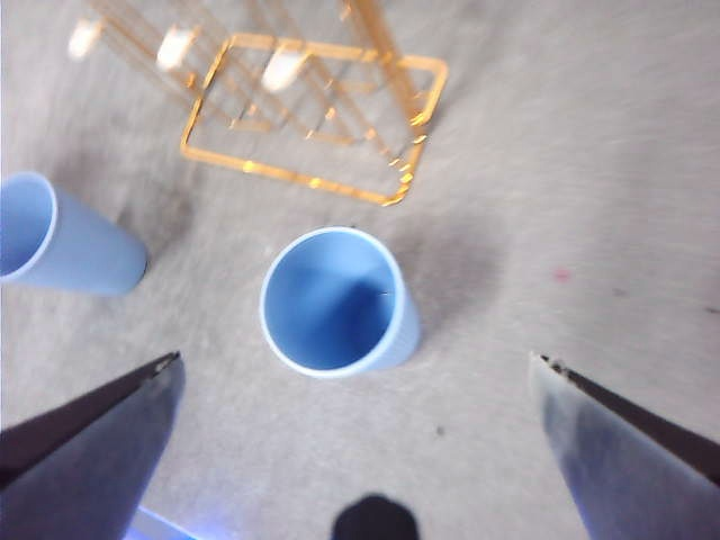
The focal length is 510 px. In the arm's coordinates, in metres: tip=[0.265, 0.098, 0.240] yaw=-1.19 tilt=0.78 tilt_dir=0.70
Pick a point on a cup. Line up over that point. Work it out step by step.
Cup: pixel (334, 303)
Spot straight below the gripper: (463, 422)
Gap right in the picture ≈ -0.079 m
Gap up in the picture ≈ 0.076 m
Picture right, in the arm's axes = (cos(yaw), sin(yaw)) = (cos(-1.19), sin(-1.19)) = (0.372, -0.928)
Picture up, in the arm's axes = (-sin(yaw), cos(yaw)) = (0.928, 0.372)
Move = gap right * picture right + gap up * picture up = -0.079 * (0.372, -0.928) + 0.076 * (0.928, 0.372) = (0.041, 0.102) m
Target = tip + move = (0.265, 0.098) + (0.041, 0.102) = (0.306, 0.200) m
Length of the move = sqrt(0.041^2 + 0.102^2) = 0.110 m
Lined up before the move (within 0.02 m)? 0.110 >= 0.02, so no
